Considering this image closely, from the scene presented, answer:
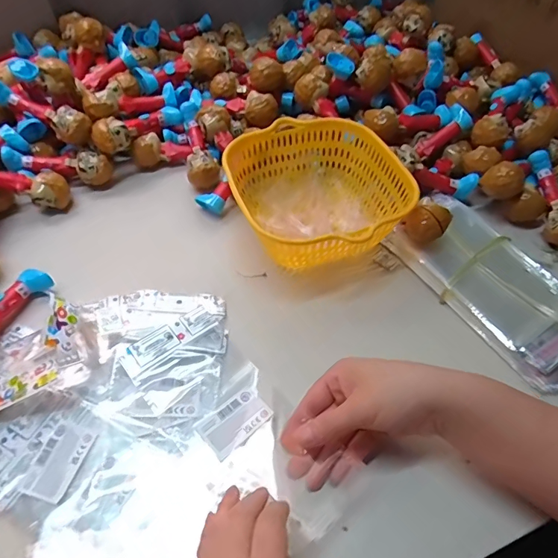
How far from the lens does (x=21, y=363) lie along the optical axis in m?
0.408

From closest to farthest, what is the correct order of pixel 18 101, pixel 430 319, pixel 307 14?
pixel 430 319 < pixel 18 101 < pixel 307 14

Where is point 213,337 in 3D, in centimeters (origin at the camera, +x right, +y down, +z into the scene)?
(-6.7, 6.0, 43.3)

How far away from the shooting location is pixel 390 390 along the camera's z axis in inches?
12.98

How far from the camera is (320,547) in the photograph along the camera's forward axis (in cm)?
32.7

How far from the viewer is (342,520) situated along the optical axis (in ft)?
1.117

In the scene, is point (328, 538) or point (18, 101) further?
point (18, 101)

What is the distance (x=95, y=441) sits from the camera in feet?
1.204

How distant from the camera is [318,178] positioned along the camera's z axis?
574mm

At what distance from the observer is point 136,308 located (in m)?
0.435

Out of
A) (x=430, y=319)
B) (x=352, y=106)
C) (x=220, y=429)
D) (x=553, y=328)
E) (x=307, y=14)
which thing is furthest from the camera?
(x=307, y=14)

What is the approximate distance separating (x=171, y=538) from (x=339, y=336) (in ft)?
1.028

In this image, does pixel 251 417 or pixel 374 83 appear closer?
pixel 251 417

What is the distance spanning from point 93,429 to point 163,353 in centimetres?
8.8

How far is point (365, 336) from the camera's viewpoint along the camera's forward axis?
0.548m

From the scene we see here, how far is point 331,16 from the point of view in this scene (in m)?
0.735

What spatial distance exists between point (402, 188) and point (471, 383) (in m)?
0.251

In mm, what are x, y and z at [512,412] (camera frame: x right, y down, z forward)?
(169, 96, 307)

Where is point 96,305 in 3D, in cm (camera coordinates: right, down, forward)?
(-19.6, 2.9, 45.7)

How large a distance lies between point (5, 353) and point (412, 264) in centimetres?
44.2

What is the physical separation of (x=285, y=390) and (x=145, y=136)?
1.309ft

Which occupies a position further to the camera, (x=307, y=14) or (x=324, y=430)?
(x=307, y=14)

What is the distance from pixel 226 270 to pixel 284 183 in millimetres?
139
